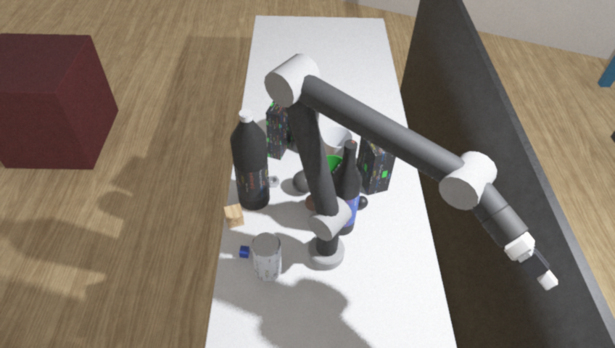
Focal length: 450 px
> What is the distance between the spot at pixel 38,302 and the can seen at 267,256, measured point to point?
1.17 meters
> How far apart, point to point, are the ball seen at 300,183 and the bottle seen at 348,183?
0.22 meters
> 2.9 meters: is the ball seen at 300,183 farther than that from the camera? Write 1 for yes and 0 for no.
0
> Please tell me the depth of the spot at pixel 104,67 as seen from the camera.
2.65 meters
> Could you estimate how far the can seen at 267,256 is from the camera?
0.99 meters
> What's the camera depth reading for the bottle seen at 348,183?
1.03 meters
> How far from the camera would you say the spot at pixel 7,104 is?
1.81 meters
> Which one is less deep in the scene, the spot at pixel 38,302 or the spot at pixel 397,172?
The spot at pixel 397,172
